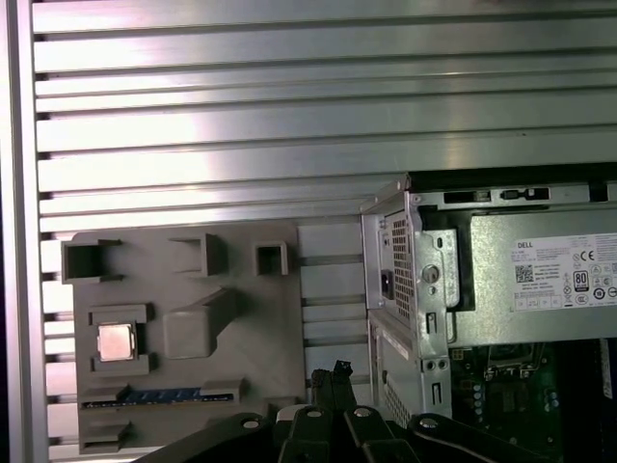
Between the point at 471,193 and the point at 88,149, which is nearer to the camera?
the point at 471,193

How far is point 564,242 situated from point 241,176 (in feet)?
0.91

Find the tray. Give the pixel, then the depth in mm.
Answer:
(252,328), 370 mm

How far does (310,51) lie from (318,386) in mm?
341

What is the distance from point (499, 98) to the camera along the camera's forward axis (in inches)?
15.30

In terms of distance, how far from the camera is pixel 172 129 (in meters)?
0.38

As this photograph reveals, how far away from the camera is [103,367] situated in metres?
0.36

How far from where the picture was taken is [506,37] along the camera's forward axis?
390mm

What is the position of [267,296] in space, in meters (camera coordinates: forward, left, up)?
(0.372, 0.038, -0.058)

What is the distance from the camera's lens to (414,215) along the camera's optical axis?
21.1 centimetres

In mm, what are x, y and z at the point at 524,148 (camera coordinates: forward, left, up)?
(388, -223, 91)

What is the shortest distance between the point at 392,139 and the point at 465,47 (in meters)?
0.12

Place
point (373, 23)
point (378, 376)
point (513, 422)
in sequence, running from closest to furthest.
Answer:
1. point (378, 376)
2. point (513, 422)
3. point (373, 23)

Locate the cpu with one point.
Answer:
(116, 341)

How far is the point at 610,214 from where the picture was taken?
0.733ft

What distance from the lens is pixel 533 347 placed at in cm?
35.6

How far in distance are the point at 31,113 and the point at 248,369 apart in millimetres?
334

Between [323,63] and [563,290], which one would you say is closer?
[563,290]

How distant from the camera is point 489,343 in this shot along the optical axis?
22.1cm
